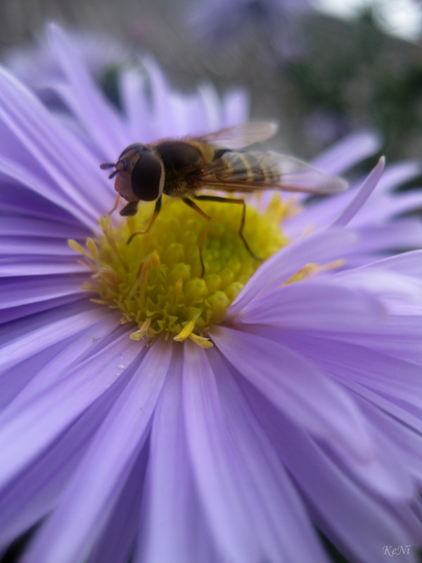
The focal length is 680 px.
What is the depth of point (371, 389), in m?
0.028
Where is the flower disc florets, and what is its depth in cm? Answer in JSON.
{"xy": [176, 265], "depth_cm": 3.3}
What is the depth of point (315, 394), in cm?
2.4
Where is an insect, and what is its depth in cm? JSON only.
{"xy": [210, 172], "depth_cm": 3.4}
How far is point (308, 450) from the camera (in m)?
0.026
